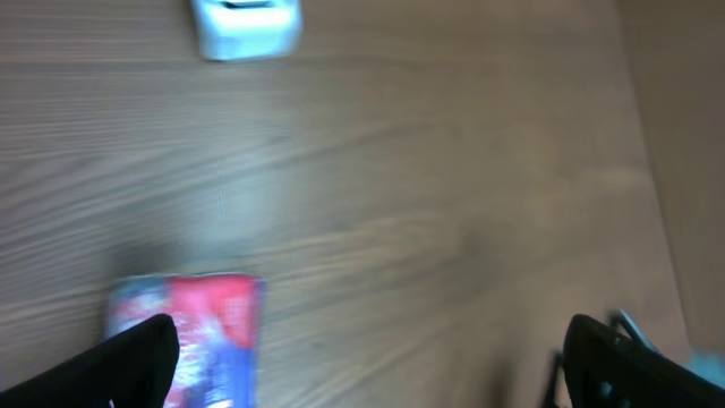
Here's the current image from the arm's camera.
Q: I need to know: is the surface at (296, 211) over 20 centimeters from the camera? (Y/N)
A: Y
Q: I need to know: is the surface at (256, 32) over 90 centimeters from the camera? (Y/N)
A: N
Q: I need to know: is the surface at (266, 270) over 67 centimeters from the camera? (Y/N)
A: N
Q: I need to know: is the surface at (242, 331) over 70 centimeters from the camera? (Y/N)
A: N
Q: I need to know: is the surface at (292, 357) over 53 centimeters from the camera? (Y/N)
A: N
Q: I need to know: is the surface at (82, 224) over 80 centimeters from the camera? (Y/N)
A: N
